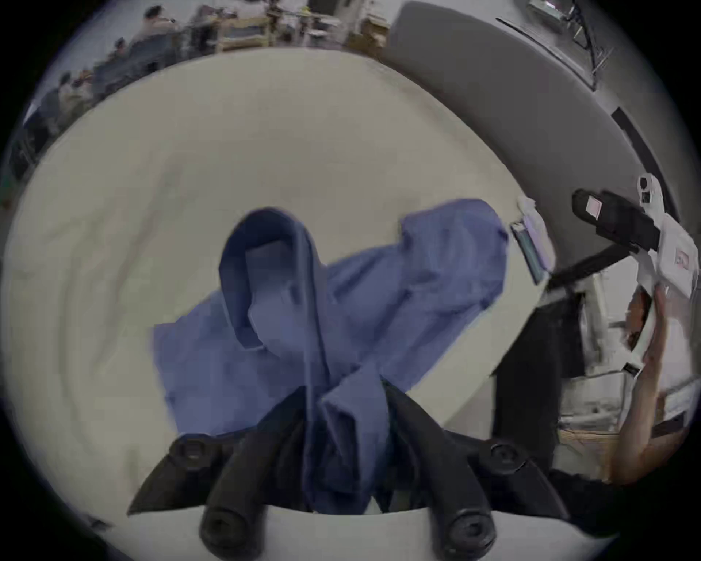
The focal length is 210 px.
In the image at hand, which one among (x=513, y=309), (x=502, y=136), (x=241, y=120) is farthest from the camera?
(x=502, y=136)

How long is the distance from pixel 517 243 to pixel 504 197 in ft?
0.529

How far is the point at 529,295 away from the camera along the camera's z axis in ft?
1.106

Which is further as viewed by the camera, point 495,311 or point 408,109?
point 408,109

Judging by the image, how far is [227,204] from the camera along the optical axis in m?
0.203

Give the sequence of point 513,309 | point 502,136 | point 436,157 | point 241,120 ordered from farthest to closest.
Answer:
point 502,136, point 436,157, point 513,309, point 241,120

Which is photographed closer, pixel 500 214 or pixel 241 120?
pixel 241 120

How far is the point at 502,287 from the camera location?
0.302 m

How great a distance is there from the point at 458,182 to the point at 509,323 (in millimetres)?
295

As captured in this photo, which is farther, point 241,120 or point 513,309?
point 513,309

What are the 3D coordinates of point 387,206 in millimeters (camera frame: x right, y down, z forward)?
(49, -102, 269)

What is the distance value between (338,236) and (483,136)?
2.569ft

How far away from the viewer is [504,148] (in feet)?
1.658

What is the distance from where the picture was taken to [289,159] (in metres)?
0.249

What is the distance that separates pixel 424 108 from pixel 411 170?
45.0 centimetres

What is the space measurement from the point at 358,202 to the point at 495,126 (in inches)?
28.37

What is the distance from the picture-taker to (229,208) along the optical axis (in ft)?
0.664

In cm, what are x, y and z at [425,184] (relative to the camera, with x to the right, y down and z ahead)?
(12.8, -16.8, 32.0)

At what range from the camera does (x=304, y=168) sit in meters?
0.251

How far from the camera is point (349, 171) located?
0.272 m

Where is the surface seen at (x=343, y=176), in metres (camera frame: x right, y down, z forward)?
(-0.010, -0.146, 0.266)

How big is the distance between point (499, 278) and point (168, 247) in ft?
1.557

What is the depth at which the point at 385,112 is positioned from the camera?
15.54 inches
